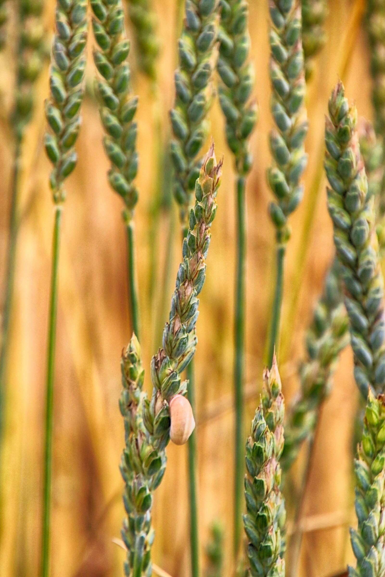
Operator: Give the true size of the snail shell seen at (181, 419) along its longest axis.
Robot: About 1.3 cm
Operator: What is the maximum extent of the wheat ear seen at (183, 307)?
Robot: About 7.7 cm
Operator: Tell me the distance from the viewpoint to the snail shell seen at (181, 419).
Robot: About 23.6 cm
